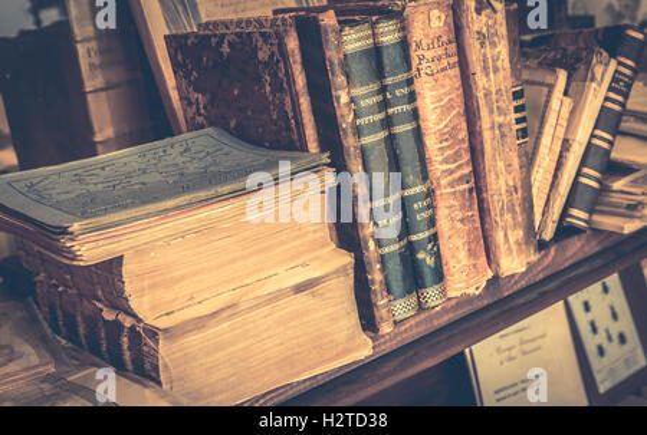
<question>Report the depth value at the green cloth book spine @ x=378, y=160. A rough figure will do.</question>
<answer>Approx. 713 mm</answer>
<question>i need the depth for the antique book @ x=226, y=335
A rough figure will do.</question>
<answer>Approx. 663 mm</answer>
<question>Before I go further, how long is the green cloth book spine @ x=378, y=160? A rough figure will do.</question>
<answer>Approx. 212 mm</answer>
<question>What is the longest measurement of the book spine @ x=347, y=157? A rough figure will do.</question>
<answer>Approx. 225 mm</answer>
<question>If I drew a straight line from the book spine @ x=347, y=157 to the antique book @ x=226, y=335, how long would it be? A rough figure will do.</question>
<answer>Approx. 148 mm</answer>
